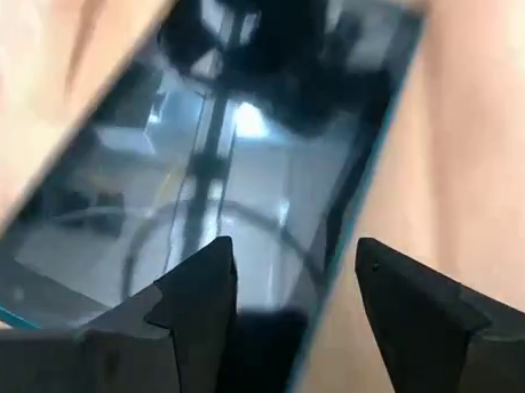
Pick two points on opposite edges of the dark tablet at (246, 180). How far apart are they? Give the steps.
Actual size ≈ 11.8 cm
Opposite edges: (85, 124), (353, 217)
Size in pixels = √((353 − 85)² + (217 − 124)²) = 284 px
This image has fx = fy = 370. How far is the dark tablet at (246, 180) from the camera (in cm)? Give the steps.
Distance from the camera = focal length × actual size / size in pixels = 370 × 11.8 / 284 = 15.4 cm
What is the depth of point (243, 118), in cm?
15.8
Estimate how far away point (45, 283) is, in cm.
12.9
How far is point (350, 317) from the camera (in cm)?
13.3
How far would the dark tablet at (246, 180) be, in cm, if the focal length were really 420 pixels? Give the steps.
Distance from the camera = focal length × actual size / size in pixels = 420 × 11.8 / 284 = 17.5 cm
